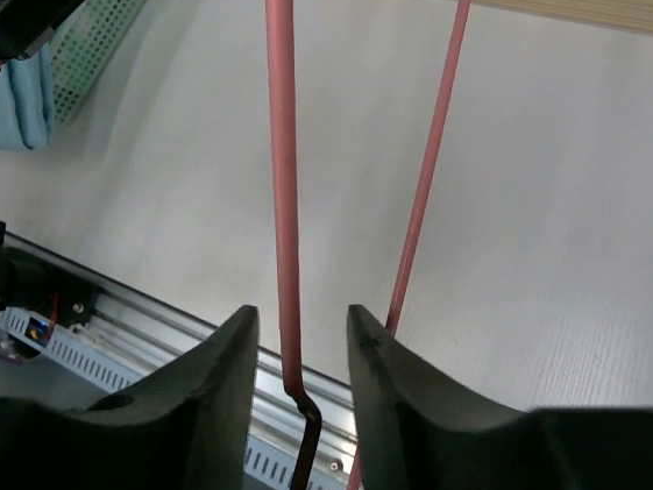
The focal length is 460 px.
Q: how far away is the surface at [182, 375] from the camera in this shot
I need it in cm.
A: 8.8 cm
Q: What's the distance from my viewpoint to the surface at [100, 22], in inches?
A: 24.2 in
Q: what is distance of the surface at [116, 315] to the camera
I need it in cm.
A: 58.9 cm
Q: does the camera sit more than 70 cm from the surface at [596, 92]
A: No
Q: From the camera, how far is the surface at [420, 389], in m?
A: 0.084 m
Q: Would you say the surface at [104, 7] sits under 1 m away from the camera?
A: Yes
